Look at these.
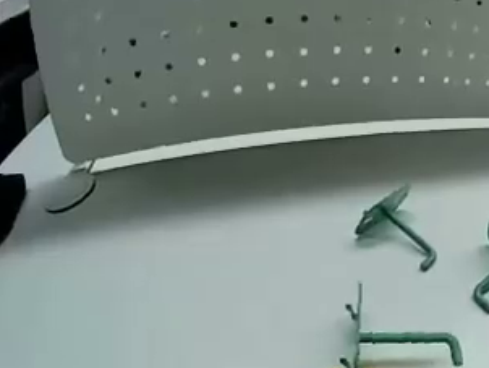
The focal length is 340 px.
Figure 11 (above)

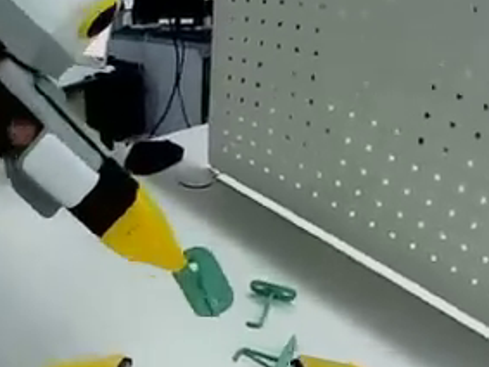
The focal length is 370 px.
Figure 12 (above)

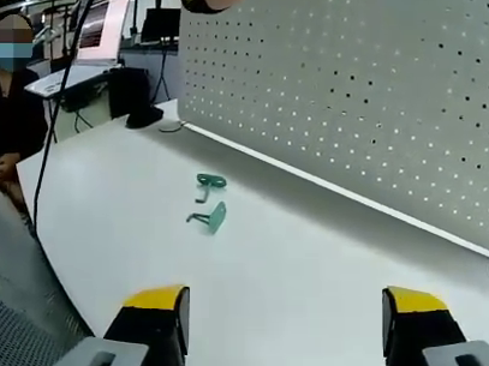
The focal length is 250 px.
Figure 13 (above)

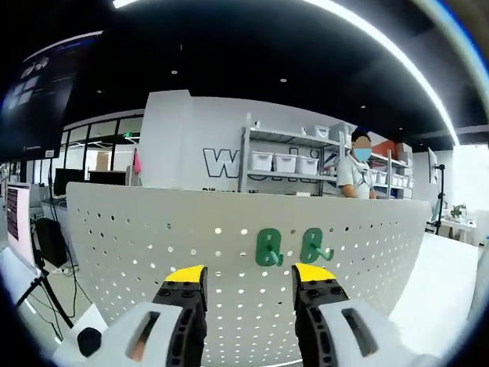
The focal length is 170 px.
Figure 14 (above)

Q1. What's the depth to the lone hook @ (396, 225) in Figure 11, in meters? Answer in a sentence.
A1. The photo places the lone hook @ (396, 225) in Figure 11 at a depth of 0.181 m.

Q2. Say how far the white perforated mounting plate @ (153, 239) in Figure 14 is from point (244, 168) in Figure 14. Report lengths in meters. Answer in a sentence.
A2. A string stretched from the white perforated mounting plate @ (153, 239) in Figure 14 to point (244, 168) in Figure 14 would measure 1.936 m.

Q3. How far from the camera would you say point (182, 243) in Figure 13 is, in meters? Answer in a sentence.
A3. In camera coordinates, point (182, 243) in Figure 13 has a depth of 0.287 m.

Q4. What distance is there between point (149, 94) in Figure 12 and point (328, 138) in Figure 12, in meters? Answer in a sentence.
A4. The straight-line distance between point (149, 94) in Figure 12 and point (328, 138) in Figure 12 is 2.405 m.

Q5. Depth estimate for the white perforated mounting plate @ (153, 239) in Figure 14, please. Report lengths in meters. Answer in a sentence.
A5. Relative to the camera, the white perforated mounting plate @ (153, 239) in Figure 14 sits at a depth of 0.152 m.

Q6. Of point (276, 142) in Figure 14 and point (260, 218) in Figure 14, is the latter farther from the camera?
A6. No.

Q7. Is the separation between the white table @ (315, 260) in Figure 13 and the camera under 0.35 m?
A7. Yes.

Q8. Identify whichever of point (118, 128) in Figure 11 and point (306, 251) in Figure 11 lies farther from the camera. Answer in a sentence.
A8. Of point (118, 128) in Figure 11 and point (306, 251) in Figure 11, the camera is farther from point (118, 128) in Figure 11.

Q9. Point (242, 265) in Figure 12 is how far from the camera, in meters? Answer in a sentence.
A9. Along the camera's viewing axis, point (242, 265) in Figure 12 is 0.376 m out.

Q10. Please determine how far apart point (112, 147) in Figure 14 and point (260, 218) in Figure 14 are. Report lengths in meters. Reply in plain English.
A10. Straight-line distance, point (112, 147) in Figure 14 to point (260, 218) in Figure 14: 4.109 m.

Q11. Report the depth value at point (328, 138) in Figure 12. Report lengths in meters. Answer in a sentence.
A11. In camera coordinates, point (328, 138) in Figure 12 has a depth of 0.383 m.

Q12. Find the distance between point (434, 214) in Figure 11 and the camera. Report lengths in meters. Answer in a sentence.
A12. From where the picture was taken, point (434, 214) in Figure 11 is about 0.184 m away.

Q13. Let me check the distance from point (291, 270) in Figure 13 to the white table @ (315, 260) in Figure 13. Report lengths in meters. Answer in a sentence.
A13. The direct distance between point (291, 270) in Figure 13 and the white table @ (315, 260) in Figure 13 works out to 0.032 m.

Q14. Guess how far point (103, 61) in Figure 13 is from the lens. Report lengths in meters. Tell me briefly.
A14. The scene depth at point (103, 61) in Figure 13 is 0.648 m.

